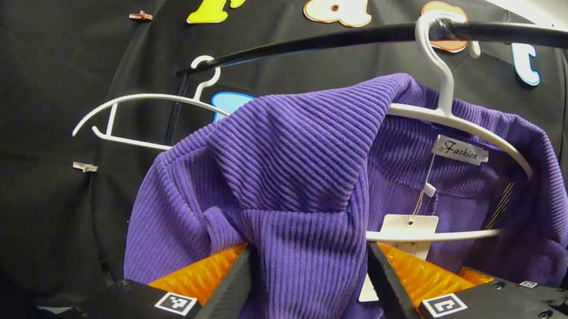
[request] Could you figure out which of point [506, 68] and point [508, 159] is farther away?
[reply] Point [506, 68].
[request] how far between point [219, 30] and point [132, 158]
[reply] Approximately 61.8 cm.
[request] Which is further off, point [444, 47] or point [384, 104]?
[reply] Point [444, 47].
